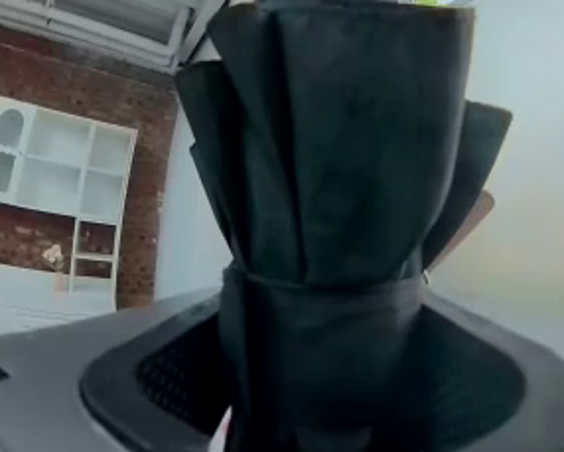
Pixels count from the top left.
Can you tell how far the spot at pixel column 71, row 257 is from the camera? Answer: 187.7 centimetres
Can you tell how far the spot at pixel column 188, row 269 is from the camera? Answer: 148.9 centimetres
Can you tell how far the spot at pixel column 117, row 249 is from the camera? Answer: 202.3 centimetres
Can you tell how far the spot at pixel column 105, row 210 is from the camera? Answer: 192.3 centimetres
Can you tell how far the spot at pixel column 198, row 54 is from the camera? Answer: 199.2 centimetres
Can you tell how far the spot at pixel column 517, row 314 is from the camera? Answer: 57.3 centimetres
